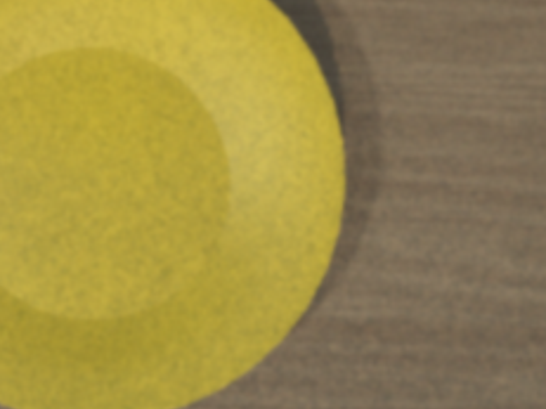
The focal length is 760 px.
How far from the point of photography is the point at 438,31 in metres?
0.394

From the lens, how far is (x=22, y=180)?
1.211 ft

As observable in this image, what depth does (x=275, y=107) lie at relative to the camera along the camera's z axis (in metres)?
0.374

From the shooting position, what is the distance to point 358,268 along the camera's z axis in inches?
16.46

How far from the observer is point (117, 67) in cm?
36.4

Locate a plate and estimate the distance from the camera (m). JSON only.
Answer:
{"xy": [91, 173], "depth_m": 0.375}

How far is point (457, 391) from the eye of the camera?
0.448 m
